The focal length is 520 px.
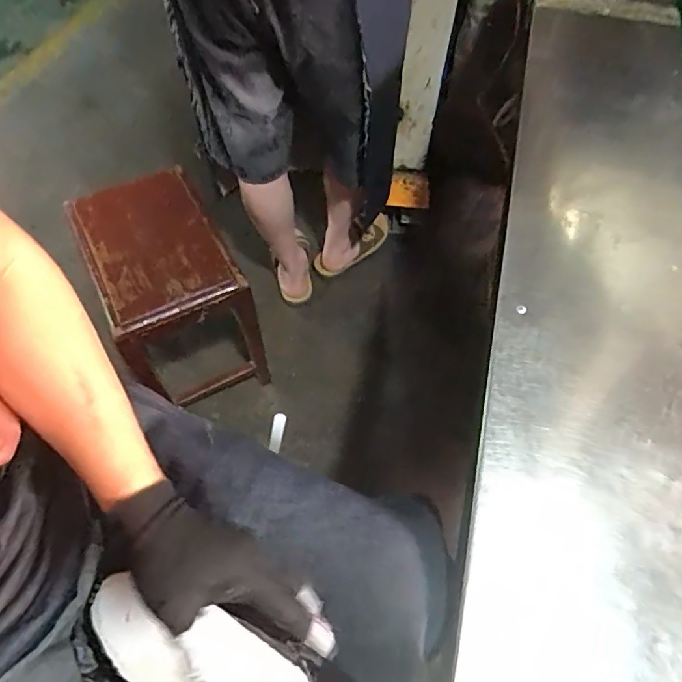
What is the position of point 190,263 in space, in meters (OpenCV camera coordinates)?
(-0.274, -0.141, 0.947)

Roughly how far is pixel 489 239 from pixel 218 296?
872 millimetres

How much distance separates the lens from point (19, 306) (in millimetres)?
369

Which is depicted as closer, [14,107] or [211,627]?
[211,627]

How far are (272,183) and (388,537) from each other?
32.61 inches

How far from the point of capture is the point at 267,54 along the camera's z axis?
839 millimetres

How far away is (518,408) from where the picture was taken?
46.1 cm

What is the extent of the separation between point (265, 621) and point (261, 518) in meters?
0.090

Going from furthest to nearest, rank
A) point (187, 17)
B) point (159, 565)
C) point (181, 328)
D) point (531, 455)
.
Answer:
1. point (181, 328)
2. point (187, 17)
3. point (531, 455)
4. point (159, 565)

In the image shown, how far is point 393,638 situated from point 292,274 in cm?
103.0

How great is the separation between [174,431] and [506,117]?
1.153 metres

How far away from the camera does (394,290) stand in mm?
1471

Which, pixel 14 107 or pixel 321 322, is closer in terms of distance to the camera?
pixel 321 322

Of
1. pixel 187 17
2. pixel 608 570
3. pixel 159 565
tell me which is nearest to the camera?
pixel 159 565

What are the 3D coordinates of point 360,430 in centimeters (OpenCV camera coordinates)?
(4.7, 21.7, 125.6)

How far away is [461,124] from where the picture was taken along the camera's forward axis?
4.720 feet

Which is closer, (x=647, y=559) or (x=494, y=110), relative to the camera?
(x=647, y=559)

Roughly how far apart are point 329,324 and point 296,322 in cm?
9.1

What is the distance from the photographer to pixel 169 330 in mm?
1192

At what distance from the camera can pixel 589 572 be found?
386 mm

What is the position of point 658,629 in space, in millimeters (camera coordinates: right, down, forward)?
(225, 205, 368)

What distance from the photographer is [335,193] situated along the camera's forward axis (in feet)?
4.145

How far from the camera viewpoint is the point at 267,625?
0.343 m
